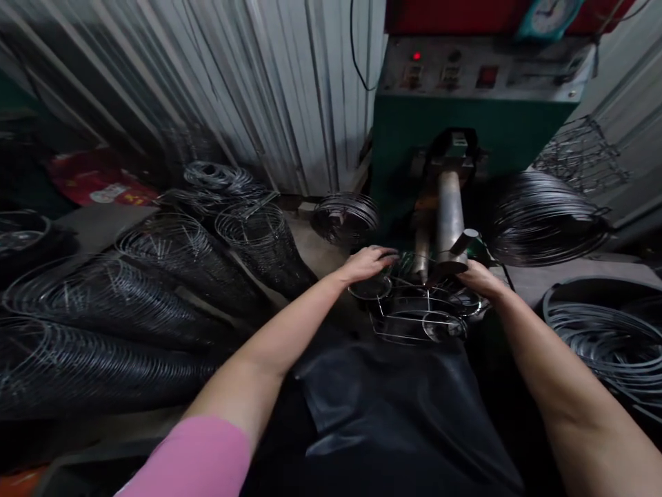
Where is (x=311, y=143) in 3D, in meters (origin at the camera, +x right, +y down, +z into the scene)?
(-0.092, -0.691, 1.128)

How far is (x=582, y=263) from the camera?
625 millimetres

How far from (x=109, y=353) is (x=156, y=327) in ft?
0.422

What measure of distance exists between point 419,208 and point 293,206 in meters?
1.134

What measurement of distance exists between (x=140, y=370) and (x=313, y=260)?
0.944m

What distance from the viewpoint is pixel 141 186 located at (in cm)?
139.3

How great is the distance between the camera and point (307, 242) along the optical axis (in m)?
1.397

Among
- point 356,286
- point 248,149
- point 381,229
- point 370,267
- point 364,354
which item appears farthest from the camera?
point 248,149

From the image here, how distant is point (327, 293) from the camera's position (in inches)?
13.16

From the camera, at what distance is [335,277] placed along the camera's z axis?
35.4 cm

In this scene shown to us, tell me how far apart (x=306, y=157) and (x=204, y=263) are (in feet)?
2.912

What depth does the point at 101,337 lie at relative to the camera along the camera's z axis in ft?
1.837

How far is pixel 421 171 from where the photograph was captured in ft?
1.510

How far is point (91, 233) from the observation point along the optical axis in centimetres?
111.6

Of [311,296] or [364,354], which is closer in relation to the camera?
[311,296]

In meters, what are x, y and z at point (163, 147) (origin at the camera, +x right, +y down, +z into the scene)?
(-0.863, -0.693, 1.280)

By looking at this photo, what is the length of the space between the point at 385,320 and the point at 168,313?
0.802 metres

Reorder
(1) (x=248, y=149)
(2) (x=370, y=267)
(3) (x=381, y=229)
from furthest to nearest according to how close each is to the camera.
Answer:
(1) (x=248, y=149) > (3) (x=381, y=229) > (2) (x=370, y=267)

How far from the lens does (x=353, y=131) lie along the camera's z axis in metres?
1.023

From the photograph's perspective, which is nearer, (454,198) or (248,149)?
(454,198)

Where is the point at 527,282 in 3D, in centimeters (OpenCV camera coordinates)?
(57.2, 13.4, 56.9)

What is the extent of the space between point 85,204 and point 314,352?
1.480 metres

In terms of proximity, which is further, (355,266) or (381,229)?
(381,229)
